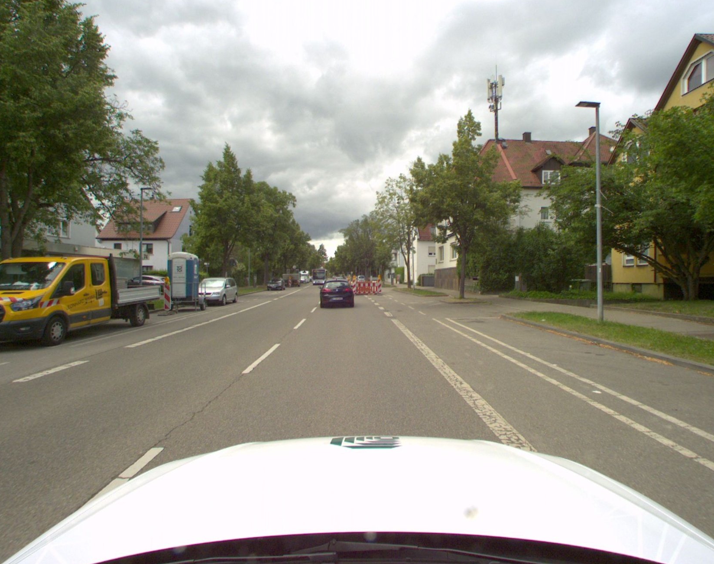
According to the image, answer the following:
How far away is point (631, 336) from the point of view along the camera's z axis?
925 cm

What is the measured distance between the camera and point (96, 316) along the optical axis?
455 inches

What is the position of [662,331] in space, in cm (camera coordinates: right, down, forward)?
(719, 115, 987)

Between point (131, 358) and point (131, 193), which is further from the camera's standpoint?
point (131, 193)

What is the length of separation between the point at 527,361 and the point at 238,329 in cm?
839

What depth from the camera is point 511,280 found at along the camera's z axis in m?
30.6

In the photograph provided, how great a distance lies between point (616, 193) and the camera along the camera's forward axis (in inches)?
641

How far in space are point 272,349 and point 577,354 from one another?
20.1 ft

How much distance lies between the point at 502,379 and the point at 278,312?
46.3 ft

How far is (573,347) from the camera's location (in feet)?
28.7

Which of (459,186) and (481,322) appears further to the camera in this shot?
(459,186)

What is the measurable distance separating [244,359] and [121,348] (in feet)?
12.3

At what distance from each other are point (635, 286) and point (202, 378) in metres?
25.1

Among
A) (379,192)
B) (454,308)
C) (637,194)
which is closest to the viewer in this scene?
(637,194)

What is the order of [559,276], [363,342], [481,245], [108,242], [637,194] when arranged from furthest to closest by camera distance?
[108,242], [481,245], [559,276], [637,194], [363,342]

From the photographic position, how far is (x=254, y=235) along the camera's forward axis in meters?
36.9

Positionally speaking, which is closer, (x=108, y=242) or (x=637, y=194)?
(x=637, y=194)

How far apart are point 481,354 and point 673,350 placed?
3.42 meters

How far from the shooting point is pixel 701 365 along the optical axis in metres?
6.58

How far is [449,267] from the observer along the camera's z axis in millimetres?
39818

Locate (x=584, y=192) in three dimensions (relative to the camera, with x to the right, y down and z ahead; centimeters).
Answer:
(909, -355, 1670)

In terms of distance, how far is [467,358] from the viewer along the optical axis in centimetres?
785

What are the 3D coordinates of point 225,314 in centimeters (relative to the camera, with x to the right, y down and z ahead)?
(-573, 140, 1824)
